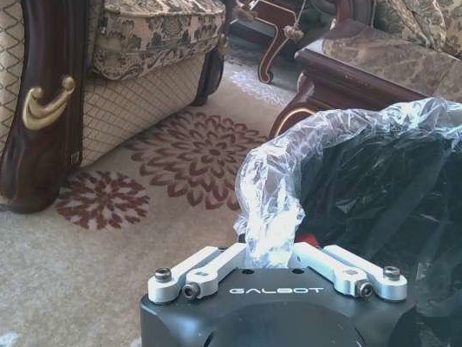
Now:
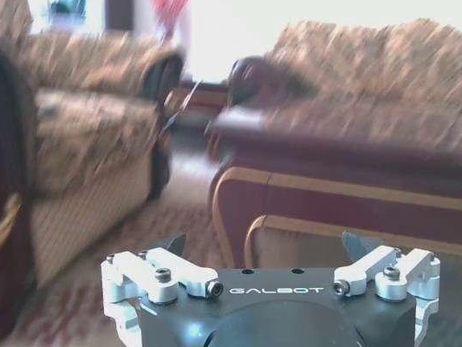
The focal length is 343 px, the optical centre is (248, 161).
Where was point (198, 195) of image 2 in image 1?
[244, 109]
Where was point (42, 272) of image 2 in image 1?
[86, 155]
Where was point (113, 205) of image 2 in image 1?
[162, 101]
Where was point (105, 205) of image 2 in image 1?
[154, 99]
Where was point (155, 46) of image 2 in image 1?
out of view
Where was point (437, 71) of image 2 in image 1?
out of view
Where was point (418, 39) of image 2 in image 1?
out of view
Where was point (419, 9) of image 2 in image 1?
out of view
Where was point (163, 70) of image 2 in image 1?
out of view
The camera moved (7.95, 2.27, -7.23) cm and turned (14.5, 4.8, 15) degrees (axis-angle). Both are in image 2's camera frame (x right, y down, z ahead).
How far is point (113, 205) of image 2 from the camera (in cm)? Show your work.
Match in image 1: (162, 101)
Lens distortion: small
Corrected for the turn = (162, 101) rotated by (-14.5, -4.8, -15) degrees = (130, 216)
Parallax in x = 130 - 113 = 17 px
Pixels from centre = 130 - 248 = -118 px
Depth = (focal length * move right - pixels from centre * move ahead) / parallax = (343 * 7.95 - (-118) * (-7.23)) / 17 = (2726.85 - 853.14) / 17 = 1873.71 / 17 = 110.2 cm
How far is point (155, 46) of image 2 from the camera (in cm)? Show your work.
Match in image 1: out of view, so can't triangulate
Depth by eye ≈ 127.0 cm
